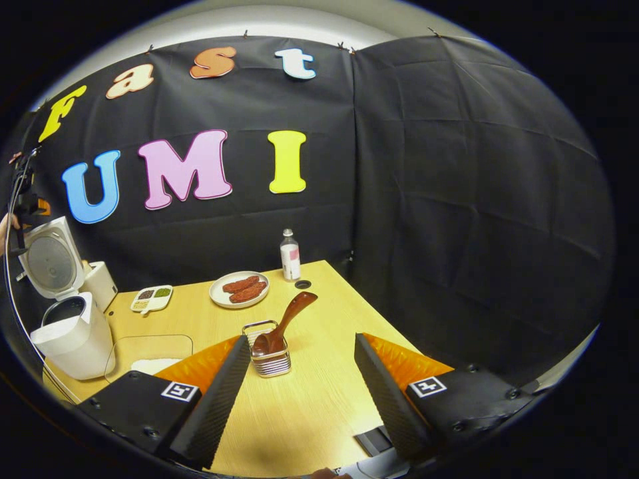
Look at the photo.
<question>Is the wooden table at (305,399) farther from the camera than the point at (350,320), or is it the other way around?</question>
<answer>the point at (350,320)</answer>
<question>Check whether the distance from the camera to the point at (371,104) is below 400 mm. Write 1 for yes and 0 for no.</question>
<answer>0</answer>
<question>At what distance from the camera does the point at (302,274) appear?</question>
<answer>76.9 cm</answer>
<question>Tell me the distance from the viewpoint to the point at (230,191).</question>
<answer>77.2 cm</answer>
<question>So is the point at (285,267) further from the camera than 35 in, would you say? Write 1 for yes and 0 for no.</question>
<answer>0</answer>
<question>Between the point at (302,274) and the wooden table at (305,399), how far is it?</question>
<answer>52.4 cm</answer>
